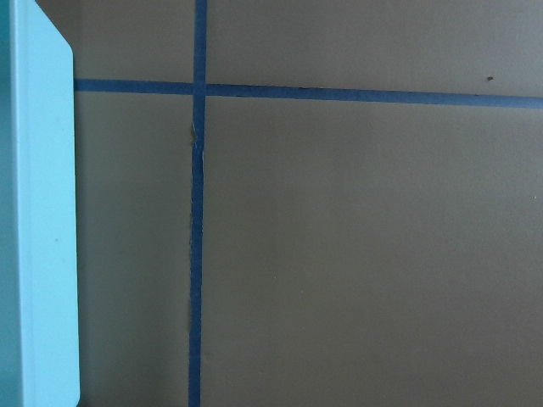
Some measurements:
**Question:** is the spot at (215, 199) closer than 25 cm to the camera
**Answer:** no

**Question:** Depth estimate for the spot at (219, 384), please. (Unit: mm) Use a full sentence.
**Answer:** In this image, the depth of the spot at (219, 384) is roughly 336 mm.

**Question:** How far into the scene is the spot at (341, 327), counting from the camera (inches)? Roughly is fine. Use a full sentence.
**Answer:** The z-distance from the camera to the spot at (341, 327) is 14 in.

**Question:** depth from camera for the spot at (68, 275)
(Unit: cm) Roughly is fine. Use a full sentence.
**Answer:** The distance between the lens and the spot at (68, 275) is 30 cm.

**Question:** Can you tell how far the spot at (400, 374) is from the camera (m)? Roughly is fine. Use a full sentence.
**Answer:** Measured from the camera, the spot at (400, 374) is 0.35 m away.

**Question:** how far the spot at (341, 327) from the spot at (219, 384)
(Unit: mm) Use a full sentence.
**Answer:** The distance from the spot at (341, 327) to the spot at (219, 384) is 116 mm.

